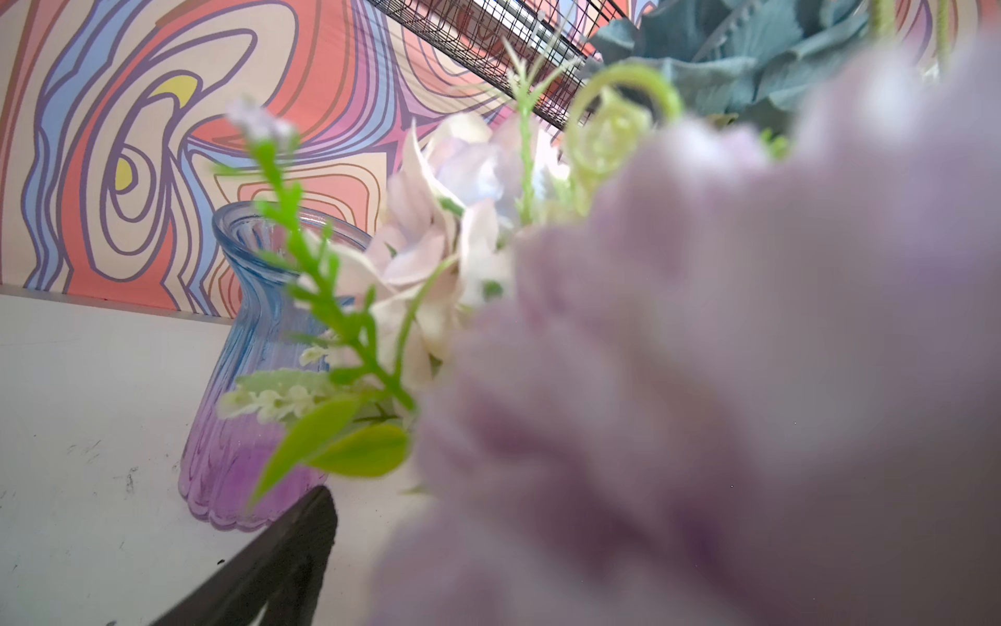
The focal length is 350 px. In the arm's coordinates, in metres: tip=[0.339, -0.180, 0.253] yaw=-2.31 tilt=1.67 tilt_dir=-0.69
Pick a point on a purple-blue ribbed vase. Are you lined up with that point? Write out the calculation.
Purple-blue ribbed vase: at (231, 446)
Going straight down, the gripper lands: below the picture
Gap right in the picture ≈ -0.129 m
Gap up in the picture ≈ 0.127 m
Picture right, in the arm's axes = (cos(yaw), sin(yaw)) = (cos(-2.31), sin(-2.31)) = (-0.674, -0.739)
Picture up, in the arm's axes = (-sin(yaw), cos(yaw)) = (0.739, -0.674)
Move = gap right * picture right + gap up * picture up = -0.129 * (-0.674, -0.739) + 0.127 * (0.739, -0.674) = (0.181, 0.010) m
Goal = tip + move = (0.339, -0.180) + (0.181, 0.010) = (0.520, -0.170) m
Distance to move = sqrt(0.181^2 + 0.010^2) = 0.181 m
Lined up (within 0.02 m)? 0.181 >= 0.02, so no
